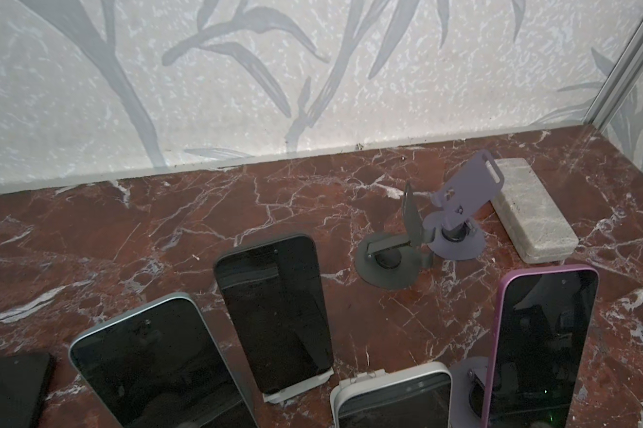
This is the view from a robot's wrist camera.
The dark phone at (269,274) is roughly 7.1 cm across.
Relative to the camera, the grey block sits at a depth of 40.6 cm.
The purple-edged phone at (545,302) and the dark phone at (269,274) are 19.2 cm apart.
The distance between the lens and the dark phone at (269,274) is 23.6 cm.
